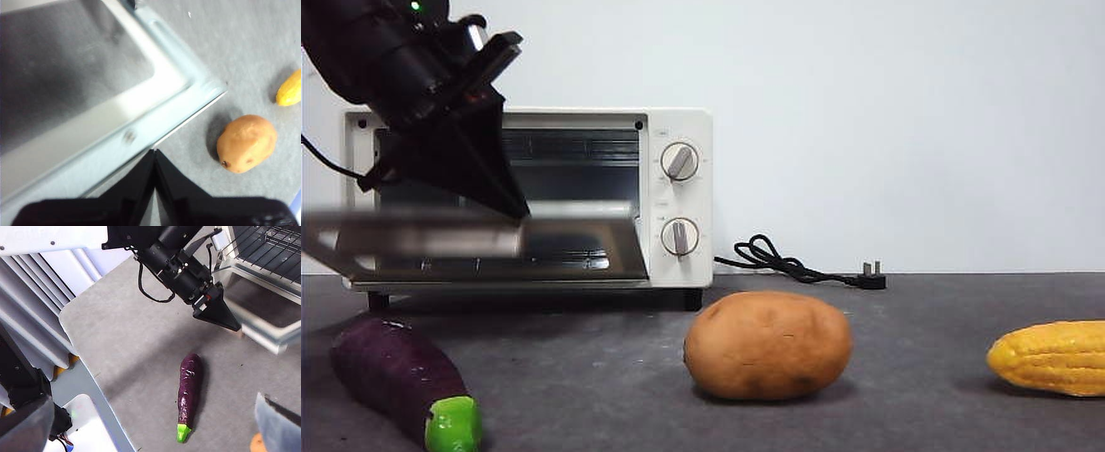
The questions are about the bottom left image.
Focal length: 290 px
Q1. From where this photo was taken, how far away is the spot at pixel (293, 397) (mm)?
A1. 475 mm.

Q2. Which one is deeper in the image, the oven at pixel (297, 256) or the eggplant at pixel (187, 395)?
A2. The oven.

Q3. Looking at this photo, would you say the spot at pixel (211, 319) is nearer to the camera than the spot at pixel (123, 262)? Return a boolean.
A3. True

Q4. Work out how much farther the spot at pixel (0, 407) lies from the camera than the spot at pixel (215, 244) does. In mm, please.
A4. 1336 mm.

